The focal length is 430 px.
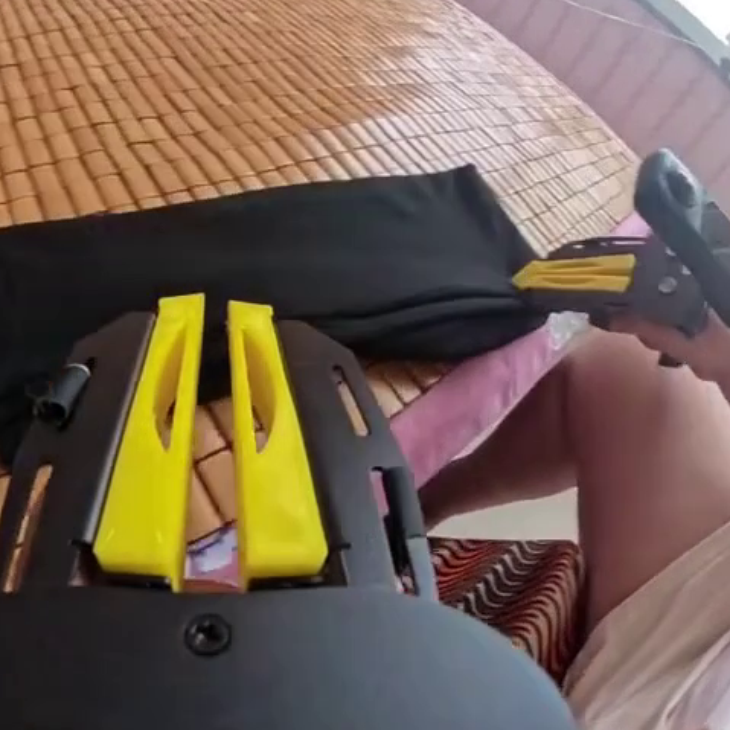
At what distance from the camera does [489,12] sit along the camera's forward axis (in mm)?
1460

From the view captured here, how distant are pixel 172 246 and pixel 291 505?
0.876 ft

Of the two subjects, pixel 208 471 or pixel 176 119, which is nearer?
pixel 208 471

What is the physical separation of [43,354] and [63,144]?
0.791 ft

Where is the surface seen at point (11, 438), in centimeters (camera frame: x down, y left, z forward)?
(5.1, 19.8, 18.9)

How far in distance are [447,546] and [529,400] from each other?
213 millimetres

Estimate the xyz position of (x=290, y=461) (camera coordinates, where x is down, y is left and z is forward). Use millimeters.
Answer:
(18, 13, 80)

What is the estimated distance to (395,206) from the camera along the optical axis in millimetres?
412

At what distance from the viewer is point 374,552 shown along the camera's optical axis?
0.230 ft

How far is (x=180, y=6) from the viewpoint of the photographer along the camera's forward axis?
0.488 meters

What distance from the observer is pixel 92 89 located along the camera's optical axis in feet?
1.119

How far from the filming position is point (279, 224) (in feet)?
1.108

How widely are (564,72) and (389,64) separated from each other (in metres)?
1.317

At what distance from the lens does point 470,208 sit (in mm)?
475

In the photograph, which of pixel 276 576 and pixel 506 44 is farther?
pixel 506 44

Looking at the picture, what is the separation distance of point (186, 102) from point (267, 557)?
49.7 cm

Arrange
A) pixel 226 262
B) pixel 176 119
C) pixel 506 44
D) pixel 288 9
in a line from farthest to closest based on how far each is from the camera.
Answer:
pixel 506 44 > pixel 288 9 > pixel 176 119 > pixel 226 262

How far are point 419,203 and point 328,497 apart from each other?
0.410 m

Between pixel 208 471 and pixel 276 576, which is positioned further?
pixel 208 471

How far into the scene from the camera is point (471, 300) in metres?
0.381

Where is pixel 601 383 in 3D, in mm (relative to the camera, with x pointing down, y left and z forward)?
(28, -273, 472)

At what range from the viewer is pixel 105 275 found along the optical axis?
9.65 inches

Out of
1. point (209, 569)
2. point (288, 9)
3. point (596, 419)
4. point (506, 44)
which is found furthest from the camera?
point (506, 44)
